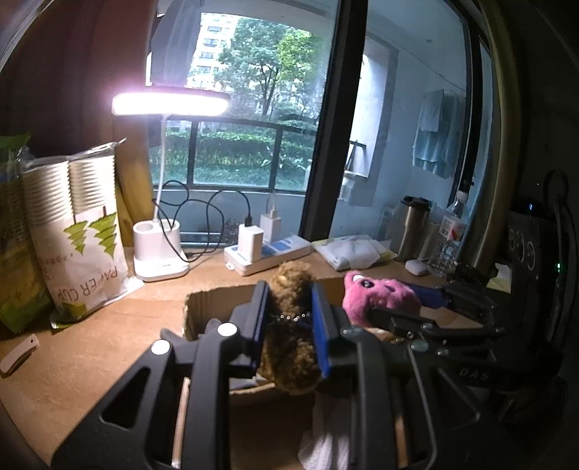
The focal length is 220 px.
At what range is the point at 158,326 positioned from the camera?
9.41 inches

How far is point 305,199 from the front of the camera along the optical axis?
0.64m

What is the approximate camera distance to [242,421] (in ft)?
0.51

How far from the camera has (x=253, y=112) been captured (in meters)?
0.51

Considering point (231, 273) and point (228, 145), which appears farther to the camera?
point (228, 145)

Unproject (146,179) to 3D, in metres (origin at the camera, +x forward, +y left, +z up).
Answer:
(0.335, 0.257, 0.098)

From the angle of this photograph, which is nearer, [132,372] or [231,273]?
[132,372]

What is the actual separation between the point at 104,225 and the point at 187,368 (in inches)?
10.17

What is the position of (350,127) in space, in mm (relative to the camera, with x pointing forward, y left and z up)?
(534, -169, 284)

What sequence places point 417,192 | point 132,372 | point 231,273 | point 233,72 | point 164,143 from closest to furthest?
point 132,372 → point 164,143 → point 231,273 → point 233,72 → point 417,192

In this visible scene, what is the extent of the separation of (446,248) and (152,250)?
2.105 feet

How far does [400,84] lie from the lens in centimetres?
159.1

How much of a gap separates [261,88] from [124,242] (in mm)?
493

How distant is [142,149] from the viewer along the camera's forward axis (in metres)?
0.31

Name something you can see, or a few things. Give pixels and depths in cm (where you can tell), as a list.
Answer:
- brown plush toy (291,325): 10.5 cm
- bare wooden desk (90,346)

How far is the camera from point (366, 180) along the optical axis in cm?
218.0

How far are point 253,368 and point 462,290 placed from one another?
197 mm

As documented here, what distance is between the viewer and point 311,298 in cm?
11.9
